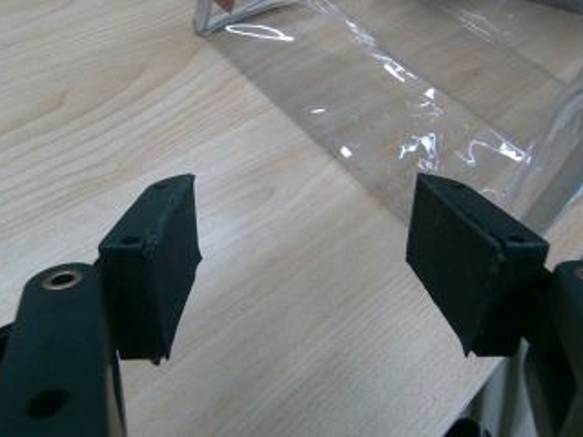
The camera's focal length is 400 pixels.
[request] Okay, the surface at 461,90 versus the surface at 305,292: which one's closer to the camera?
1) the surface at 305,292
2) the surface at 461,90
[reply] 1)
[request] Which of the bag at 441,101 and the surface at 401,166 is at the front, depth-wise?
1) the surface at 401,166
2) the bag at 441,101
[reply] 1)
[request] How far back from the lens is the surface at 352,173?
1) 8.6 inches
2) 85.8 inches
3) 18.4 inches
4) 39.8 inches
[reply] 1)
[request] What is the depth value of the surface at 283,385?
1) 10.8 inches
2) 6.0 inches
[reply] 2)
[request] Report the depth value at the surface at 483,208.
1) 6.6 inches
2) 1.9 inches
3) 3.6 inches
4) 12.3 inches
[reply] 3)
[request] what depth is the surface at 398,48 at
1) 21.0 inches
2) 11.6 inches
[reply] 2)
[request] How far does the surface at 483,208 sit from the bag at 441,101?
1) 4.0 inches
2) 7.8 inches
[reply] 2)
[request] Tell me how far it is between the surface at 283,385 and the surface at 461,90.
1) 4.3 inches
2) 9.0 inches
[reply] 2)
